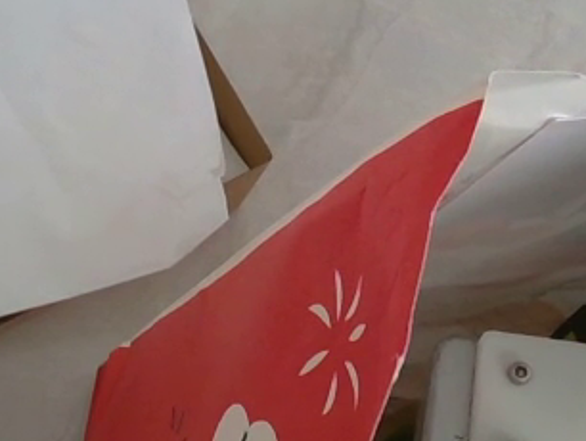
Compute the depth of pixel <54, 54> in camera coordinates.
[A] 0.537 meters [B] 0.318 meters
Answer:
B
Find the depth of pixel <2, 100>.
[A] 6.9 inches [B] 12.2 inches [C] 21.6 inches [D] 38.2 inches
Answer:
B
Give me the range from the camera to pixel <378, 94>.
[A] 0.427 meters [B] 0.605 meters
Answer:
A
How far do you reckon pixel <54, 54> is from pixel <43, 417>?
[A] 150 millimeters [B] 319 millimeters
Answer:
A
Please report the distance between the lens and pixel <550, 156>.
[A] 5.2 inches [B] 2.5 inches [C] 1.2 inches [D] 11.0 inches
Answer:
A
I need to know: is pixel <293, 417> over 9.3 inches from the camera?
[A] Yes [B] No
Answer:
B
